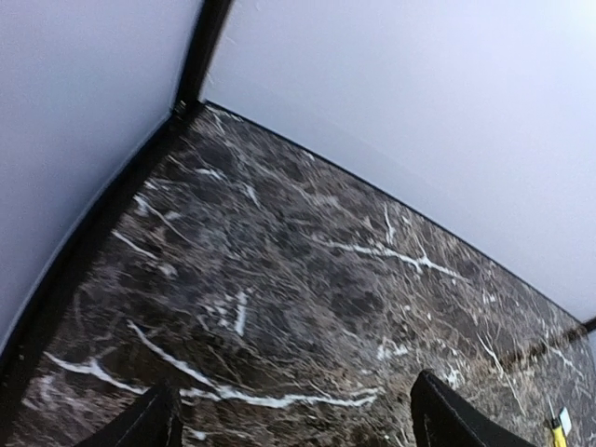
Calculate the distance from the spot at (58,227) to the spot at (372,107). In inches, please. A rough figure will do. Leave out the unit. 15
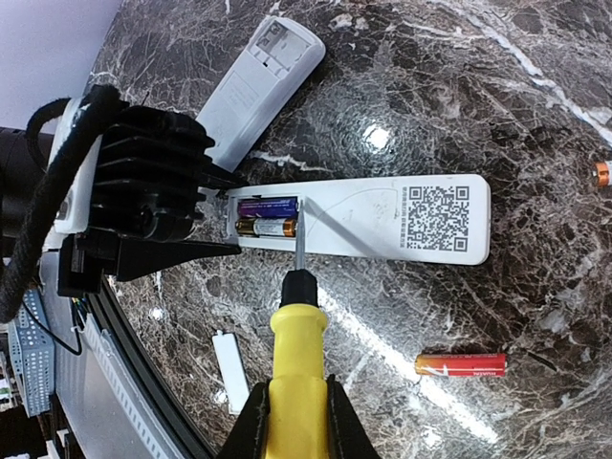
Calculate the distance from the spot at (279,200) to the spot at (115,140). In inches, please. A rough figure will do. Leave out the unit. 4
